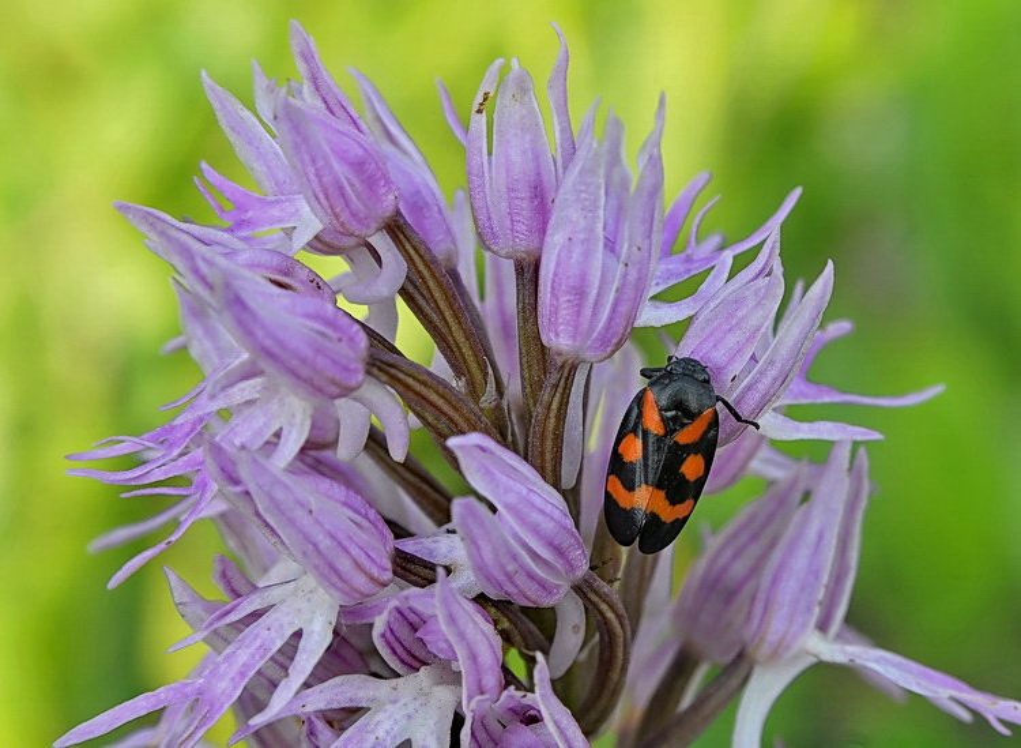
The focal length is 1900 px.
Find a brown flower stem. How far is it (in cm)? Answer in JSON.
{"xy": [448, 319], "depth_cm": 9.5}
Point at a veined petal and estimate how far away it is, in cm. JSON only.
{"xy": [801, 567], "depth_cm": 10.1}
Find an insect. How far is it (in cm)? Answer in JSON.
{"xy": [663, 454], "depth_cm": 9.0}
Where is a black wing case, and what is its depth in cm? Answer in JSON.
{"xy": [635, 468], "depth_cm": 9.0}
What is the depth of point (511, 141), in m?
0.09
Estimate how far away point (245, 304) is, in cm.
8.4
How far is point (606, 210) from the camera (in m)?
0.09
